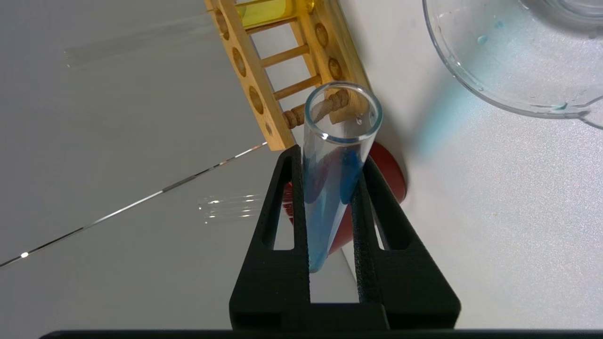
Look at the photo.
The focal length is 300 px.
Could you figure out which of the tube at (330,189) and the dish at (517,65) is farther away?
The dish.
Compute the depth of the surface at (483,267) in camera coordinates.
That's 22.5 cm.
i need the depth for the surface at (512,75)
Approximately 14.6 cm.
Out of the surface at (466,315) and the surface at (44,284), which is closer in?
It's the surface at (466,315).
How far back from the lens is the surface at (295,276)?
7.5 cm from the camera.
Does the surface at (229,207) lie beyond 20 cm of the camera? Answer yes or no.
Yes.
